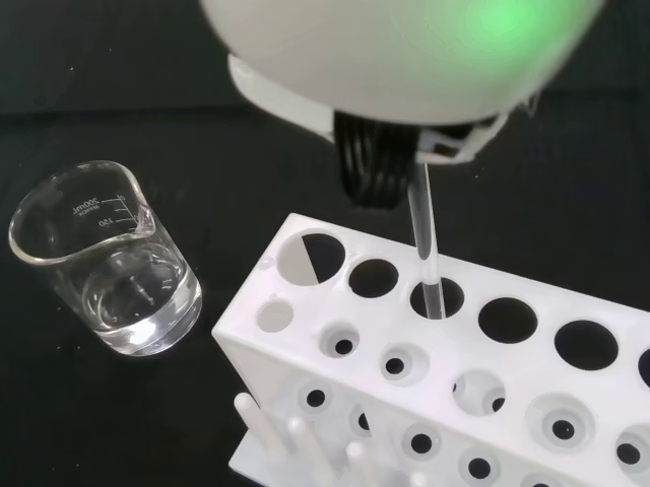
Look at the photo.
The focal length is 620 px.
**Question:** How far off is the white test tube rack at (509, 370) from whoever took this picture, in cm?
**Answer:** I'd say 22.3 cm.

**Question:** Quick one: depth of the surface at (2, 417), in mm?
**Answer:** The surface at (2, 417) sits about 362 mm away.

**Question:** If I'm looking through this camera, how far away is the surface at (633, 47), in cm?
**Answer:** Close to 45.3 cm.

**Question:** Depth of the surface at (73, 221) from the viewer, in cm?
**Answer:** About 34.8 cm from the camera.

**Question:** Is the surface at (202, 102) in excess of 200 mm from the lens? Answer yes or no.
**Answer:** Yes.

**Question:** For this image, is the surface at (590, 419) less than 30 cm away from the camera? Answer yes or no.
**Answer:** Yes.

